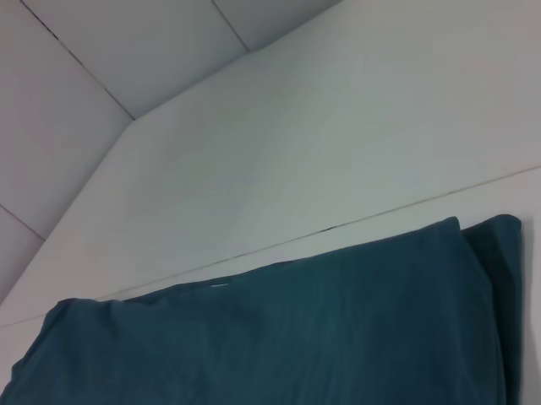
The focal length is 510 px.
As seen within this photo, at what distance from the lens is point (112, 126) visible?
1.254 meters

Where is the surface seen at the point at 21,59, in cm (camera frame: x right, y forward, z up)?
(-54.6, 111.3, 31.4)

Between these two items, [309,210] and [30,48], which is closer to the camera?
[309,210]

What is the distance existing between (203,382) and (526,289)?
10.11 inches

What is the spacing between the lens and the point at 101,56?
1183 millimetres

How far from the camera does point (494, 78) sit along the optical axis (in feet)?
1.577

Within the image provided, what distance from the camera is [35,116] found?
3.624ft

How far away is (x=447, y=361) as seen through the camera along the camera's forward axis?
12.01 inches

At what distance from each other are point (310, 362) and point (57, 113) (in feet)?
3.226

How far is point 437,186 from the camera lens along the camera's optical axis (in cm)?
42.3

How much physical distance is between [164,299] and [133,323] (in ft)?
0.138

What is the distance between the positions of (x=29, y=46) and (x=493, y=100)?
102.9cm

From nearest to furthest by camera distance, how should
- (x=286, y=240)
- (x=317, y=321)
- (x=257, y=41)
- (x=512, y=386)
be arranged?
(x=512, y=386) < (x=317, y=321) < (x=286, y=240) < (x=257, y=41)

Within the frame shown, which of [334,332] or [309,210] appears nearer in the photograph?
[334,332]

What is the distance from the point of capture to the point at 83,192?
1.095 meters

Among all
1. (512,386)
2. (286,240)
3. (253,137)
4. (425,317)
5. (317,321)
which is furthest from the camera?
(253,137)

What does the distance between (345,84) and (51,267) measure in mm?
576

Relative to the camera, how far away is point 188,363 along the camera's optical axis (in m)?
0.453

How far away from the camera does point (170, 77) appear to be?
1.166 m

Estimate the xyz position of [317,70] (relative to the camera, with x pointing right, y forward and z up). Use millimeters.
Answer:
(63, 761, 200)

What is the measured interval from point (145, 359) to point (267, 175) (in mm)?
253

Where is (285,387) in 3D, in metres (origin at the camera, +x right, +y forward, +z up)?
(0.007, 0.367, -0.130)

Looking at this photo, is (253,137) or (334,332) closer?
(334,332)
